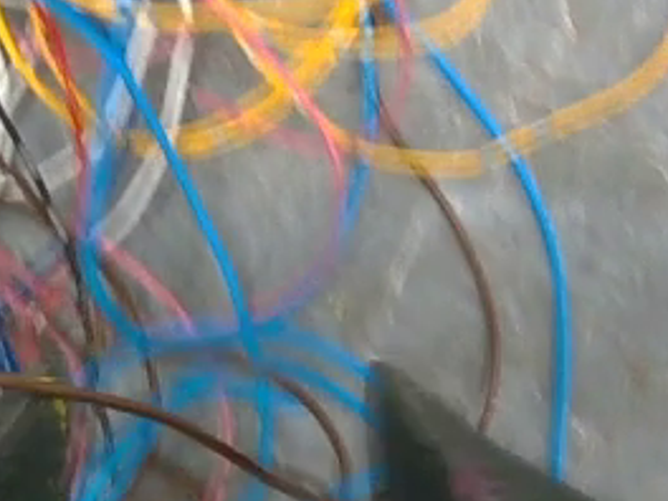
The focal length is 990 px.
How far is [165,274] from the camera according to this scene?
0.634ft

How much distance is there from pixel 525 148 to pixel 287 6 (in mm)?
58

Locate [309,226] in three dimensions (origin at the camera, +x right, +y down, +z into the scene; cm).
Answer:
(-0.5, -0.5, 20.2)

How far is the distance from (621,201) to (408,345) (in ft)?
0.181

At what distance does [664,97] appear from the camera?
21.9 centimetres

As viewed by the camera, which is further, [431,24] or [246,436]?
[431,24]

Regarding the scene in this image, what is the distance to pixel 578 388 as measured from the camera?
0.676ft

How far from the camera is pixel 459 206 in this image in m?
0.208

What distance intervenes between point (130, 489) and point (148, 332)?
0.030 meters

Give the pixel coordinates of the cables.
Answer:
(61, 21)

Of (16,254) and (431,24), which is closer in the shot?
(16,254)

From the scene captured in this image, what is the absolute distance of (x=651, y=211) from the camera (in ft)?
0.704

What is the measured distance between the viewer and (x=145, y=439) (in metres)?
0.187

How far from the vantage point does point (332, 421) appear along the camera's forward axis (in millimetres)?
196

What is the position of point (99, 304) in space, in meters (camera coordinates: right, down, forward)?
(-0.045, 0.011, 0.188)

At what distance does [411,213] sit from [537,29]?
50mm

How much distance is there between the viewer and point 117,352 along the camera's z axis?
18.8 cm
